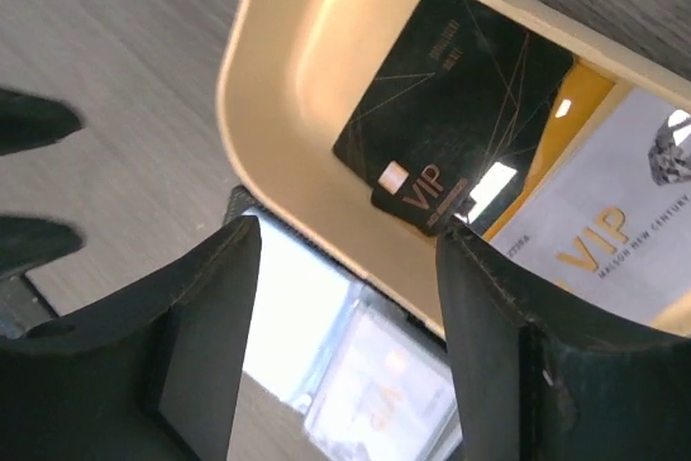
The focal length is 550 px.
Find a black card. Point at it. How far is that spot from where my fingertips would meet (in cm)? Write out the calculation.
Where the fingertips would meet: pixel (344, 230), depth ≈ 14.9 cm
Black card: pixel (449, 118), depth ≈ 19.2 cm
Ahead = object depth − fingertip depth = 19.2 − 14.9 = 4.3 cm
Right of the fingertips ≈ 3.6 cm
Down from the fingertips ≈ -3.4 cm
Straight-line distance = √(ahead² + right² + down²) = √(4.3² + 3.6² + (-3.4)²) = 6.6 cm
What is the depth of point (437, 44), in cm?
18.7
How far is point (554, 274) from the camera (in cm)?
18.7
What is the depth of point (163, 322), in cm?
7.9
